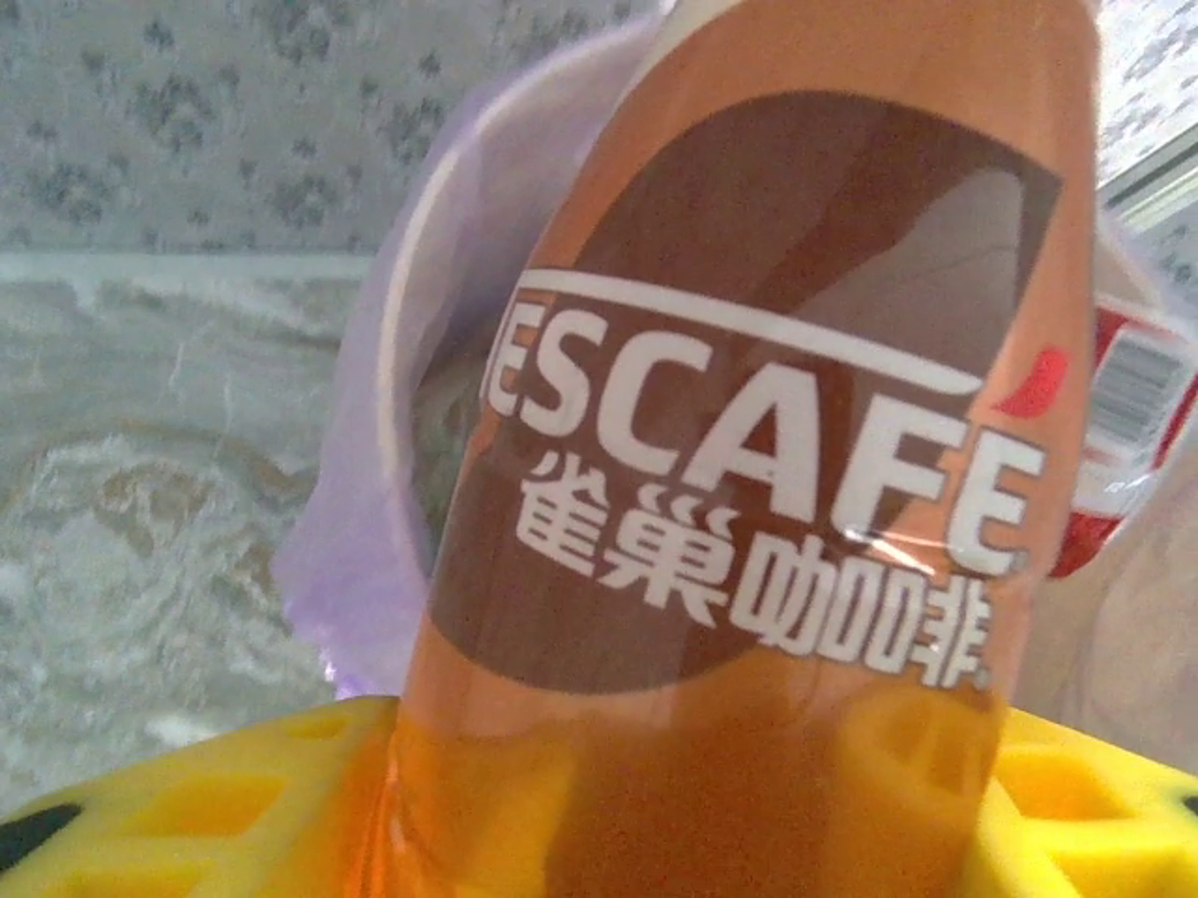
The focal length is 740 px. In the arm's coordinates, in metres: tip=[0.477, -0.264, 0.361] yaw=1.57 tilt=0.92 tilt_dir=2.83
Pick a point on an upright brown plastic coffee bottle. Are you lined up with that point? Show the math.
Upright brown plastic coffee bottle: at (749, 470)
Where the gripper would land if lowered vertically: (618, 726)
Offset right in the picture ≈ -0.006 m (as if seen from straight overhead; perspective puts the point's pixel right of the landing spot)
Offset up in the picture ≈ 0.018 m
Picture right, in the arm's axes = (cos(yaw), sin(yaw)) = (cos(1.57), sin(1.57)) = (0.001, 1.000)
Picture up, in the arm's axes = (-sin(yaw), cos(yaw)) = (-1.000, 0.001)
Move = offset right · picture right + offset up · picture up = -0.006 · (0.001, 1.000) + 0.018 · (-1.000, 0.001) = (-0.018, -0.006) m
Target = tip + move = (0.477, -0.264) + (-0.018, -0.006) = (0.459, -0.270) m
Distance to move = √((-0.018)² + (-0.006)²) = 0.019 m
Lined up (within 0.02 m)? 0.019 < 0.02, so yes
